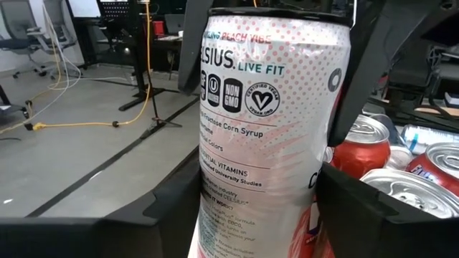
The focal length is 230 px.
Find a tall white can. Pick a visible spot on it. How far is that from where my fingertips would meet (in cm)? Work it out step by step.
Where the fingertips would meet: at (253, 171), depth: about 11.0 cm
Tall white can: at (275, 56), depth: about 6.6 cm
Ahead = object depth - fingertip depth = 6.6 - 11.0 = -4.4 cm
Right of the fingertips: about 0.2 cm
Down from the fingertips: about -4.0 cm
Straight-line distance = sqrt(ahead^2 + right^2 + down^2) = sqrt((-4.4)^2 + 0.2^2 + (-4.0)^2) = 5.9 cm
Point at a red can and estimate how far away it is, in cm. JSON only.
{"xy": [435, 164], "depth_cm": 15.1}
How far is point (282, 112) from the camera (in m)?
0.071
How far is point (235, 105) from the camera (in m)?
0.074
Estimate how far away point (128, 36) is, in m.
2.062
